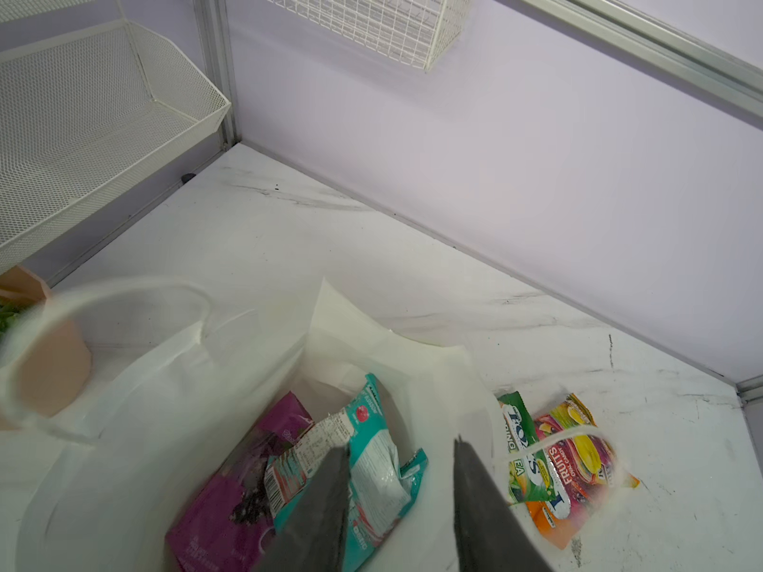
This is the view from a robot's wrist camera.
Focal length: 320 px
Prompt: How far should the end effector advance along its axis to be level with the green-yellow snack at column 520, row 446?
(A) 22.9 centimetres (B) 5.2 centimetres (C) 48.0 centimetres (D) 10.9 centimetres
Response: A

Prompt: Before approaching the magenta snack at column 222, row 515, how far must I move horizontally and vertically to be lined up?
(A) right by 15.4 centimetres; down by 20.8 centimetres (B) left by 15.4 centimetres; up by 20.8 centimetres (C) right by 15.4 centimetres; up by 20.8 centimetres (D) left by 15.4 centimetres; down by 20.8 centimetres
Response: D

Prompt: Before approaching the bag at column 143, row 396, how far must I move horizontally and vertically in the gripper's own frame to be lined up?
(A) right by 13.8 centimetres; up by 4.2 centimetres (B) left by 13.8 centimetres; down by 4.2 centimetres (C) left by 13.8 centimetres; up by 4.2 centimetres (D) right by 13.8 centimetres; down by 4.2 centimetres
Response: B

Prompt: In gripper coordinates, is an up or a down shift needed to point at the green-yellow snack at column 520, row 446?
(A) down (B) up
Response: A

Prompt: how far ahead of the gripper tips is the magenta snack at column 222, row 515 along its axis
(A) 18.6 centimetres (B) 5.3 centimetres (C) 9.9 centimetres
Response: C

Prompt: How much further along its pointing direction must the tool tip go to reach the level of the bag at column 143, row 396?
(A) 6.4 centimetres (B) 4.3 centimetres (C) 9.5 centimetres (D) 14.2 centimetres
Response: A

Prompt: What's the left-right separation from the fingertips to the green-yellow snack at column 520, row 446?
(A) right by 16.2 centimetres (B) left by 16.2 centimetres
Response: A

